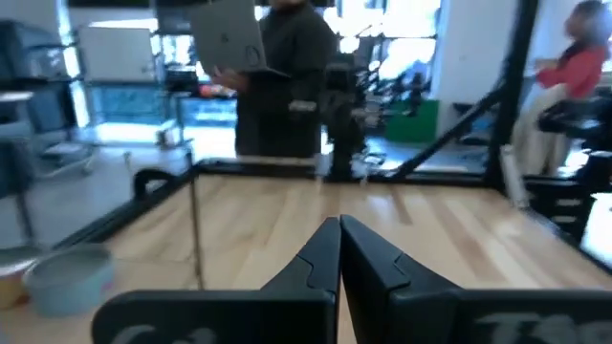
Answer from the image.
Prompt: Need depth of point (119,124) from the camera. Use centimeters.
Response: 435.2 cm.

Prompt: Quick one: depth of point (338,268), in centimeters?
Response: 6.9 cm.

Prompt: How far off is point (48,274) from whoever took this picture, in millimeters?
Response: 279 mm.

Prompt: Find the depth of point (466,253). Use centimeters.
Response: 46.4 cm.

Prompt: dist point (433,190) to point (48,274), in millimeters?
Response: 698 mm.

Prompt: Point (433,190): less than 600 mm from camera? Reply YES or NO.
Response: NO.

